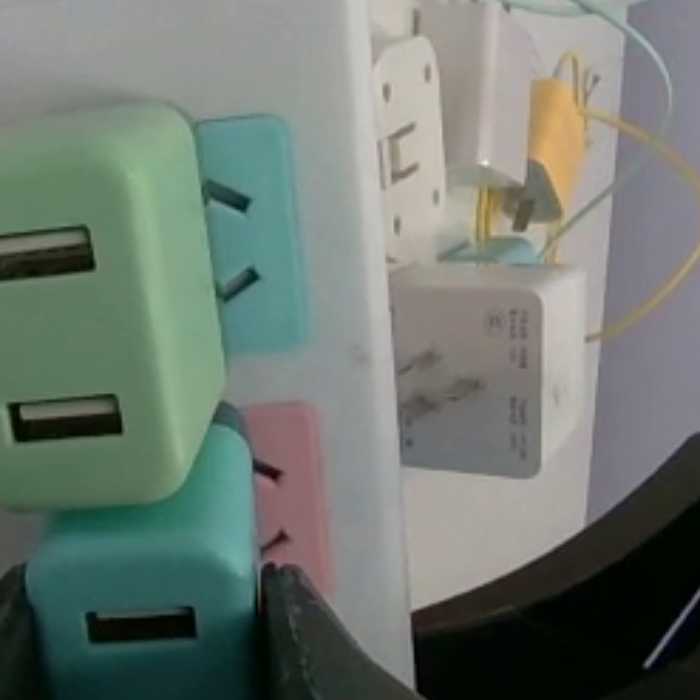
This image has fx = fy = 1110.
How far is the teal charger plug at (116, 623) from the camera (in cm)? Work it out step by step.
Physical span ≈ 2.5 cm
Opposite edges: (38, 628), (255, 615)
Apparent span = sqrt((255 - 38)^2 + (628 - 615)^2) = 217 px
Depth = focal length * physical span / apparent span = 1110 * 2.5 / 217 = 12.8 cm
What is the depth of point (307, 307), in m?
0.155
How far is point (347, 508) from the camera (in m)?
0.168
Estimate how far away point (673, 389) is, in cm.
72.3
